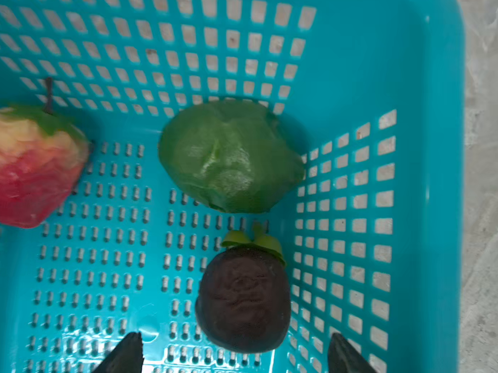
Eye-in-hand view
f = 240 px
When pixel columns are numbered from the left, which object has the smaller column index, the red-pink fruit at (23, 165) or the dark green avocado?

The red-pink fruit.

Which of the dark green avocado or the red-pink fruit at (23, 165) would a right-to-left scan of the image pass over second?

The red-pink fruit.

